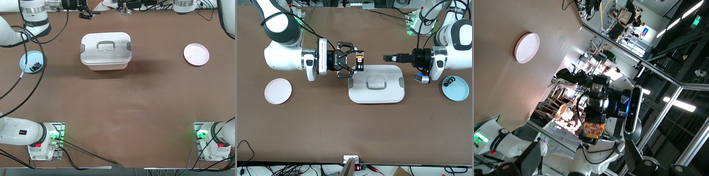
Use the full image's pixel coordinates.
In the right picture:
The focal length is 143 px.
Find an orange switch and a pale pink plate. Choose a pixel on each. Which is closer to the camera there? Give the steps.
Orange switch: pixel (594, 129), depth ≈ 29.6 cm
Pale pink plate: pixel (526, 48), depth ≈ 72.9 cm
Depths: 29.6 < 72.9
Closer to the camera: orange switch
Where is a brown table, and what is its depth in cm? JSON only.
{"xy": [500, 81], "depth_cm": 68.7}
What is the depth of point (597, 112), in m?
0.290
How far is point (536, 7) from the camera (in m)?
0.652
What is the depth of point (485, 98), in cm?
65.6
